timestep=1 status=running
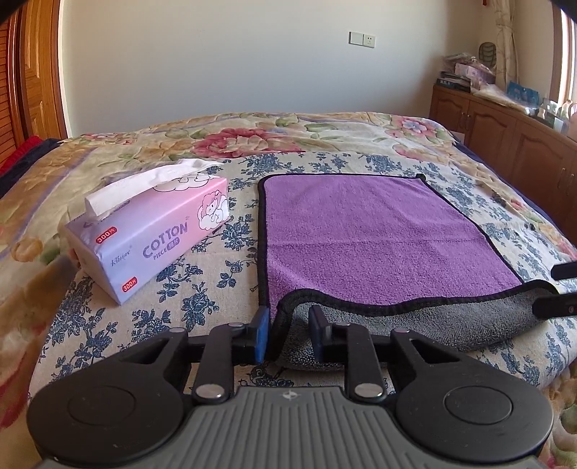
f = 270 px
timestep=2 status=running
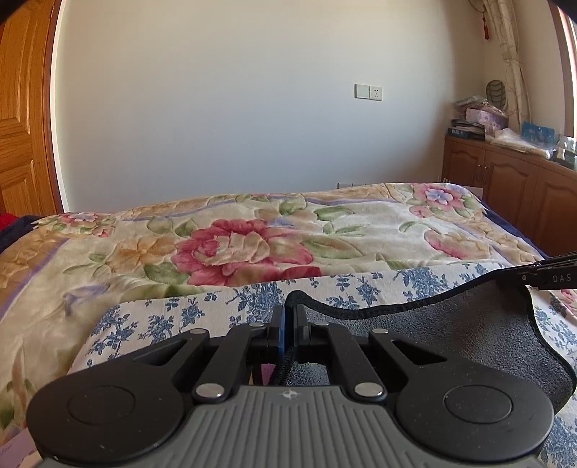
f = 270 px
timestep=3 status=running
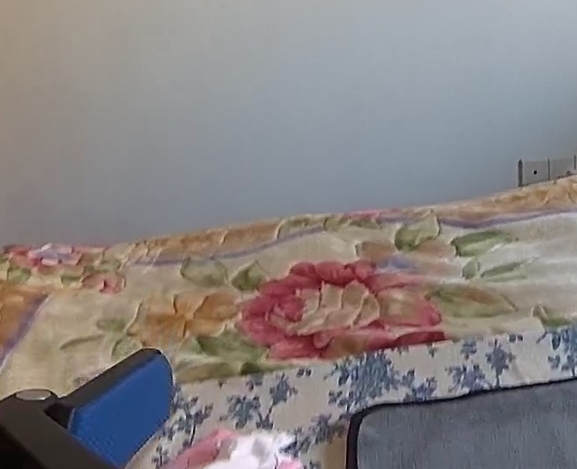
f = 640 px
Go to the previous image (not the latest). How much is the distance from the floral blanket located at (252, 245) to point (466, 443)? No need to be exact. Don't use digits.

Fifty centimetres.

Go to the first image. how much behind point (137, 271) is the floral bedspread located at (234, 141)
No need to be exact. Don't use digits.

Forty-five centimetres.

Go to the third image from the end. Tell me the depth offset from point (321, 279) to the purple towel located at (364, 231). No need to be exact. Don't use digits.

Six centimetres.

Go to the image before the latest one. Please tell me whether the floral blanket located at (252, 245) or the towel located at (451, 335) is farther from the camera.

The floral blanket.

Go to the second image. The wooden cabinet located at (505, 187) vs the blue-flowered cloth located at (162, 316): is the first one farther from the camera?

Yes.

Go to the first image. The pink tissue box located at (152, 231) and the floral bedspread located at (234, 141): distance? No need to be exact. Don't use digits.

Fifty-two centimetres.

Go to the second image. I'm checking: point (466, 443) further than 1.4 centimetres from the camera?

Yes.

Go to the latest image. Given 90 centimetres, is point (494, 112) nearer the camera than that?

No.

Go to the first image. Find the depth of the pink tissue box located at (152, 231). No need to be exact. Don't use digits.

Twenty centimetres.

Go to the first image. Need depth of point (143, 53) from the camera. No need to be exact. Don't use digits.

One hundred eight centimetres.

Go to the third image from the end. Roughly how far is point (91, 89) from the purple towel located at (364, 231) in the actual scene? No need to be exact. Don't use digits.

One hundred eighty-seven centimetres.

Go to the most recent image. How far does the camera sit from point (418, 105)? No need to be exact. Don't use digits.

One hundred seventy-six centimetres.

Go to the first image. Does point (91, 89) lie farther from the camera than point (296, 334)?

Yes.

